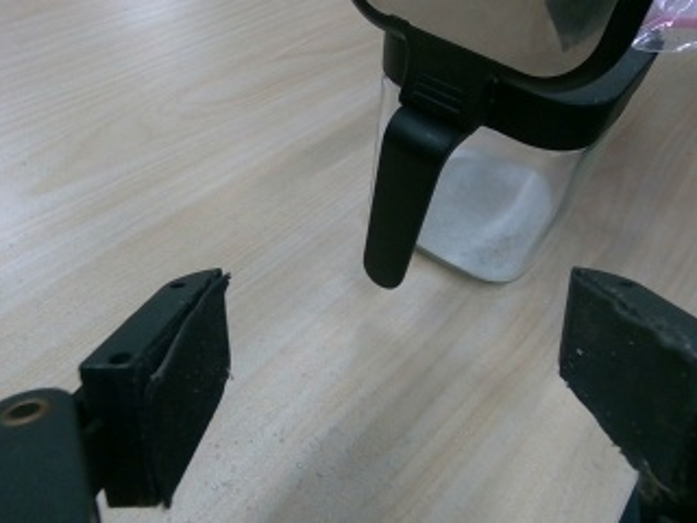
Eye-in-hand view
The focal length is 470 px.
pixel column 595, row 173 depth (from camera) - 232 millimetres
which nearer pixel column 162, row 164 or the container at column 491, row 205 - the container at column 491, row 205
proximity winner pixel column 258, row 223 vs pixel column 663, row 469 - pixel column 663, row 469
